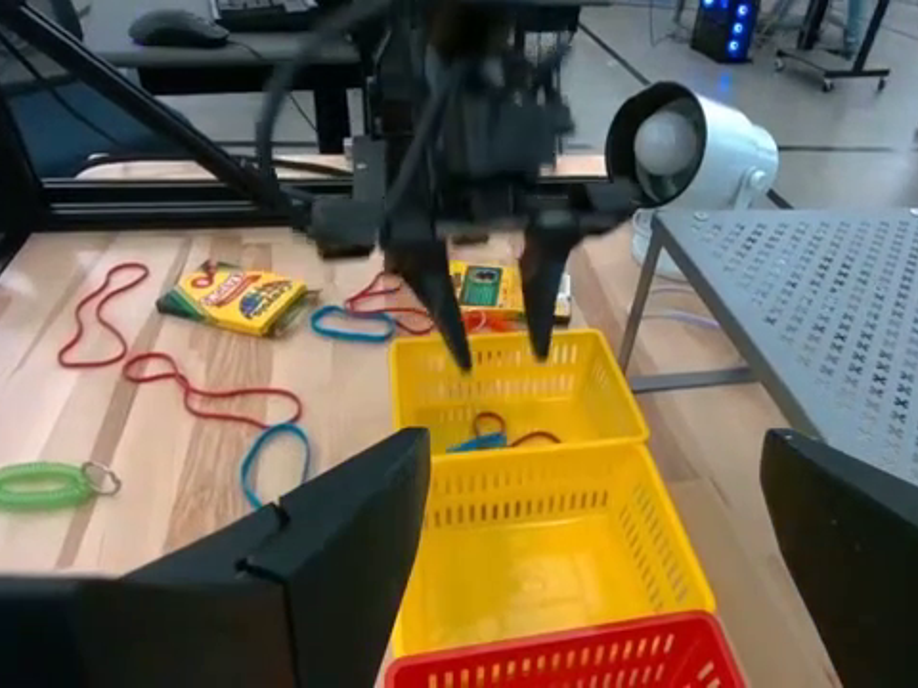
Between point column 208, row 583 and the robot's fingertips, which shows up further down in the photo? Point column 208, row 583.
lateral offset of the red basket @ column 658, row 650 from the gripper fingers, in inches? Right 1.9 in.
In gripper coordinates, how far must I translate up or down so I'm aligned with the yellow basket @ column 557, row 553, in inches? Down 7.6 in.
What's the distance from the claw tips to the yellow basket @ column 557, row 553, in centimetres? 28.7 cm.
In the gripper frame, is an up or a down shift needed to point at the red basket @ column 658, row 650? Down.
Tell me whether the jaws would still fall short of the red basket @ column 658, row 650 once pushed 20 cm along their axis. No.
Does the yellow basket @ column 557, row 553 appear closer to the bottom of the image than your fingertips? Yes.
